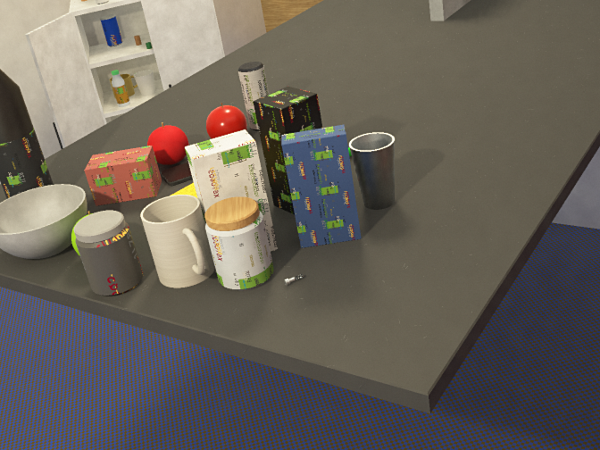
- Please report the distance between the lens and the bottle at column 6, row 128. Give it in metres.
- Around 1.3 m.
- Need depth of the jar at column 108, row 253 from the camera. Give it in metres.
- Around 1.1 m.
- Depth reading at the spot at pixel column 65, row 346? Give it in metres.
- Around 2.5 m.
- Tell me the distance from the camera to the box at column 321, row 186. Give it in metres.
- Around 1.1 m.
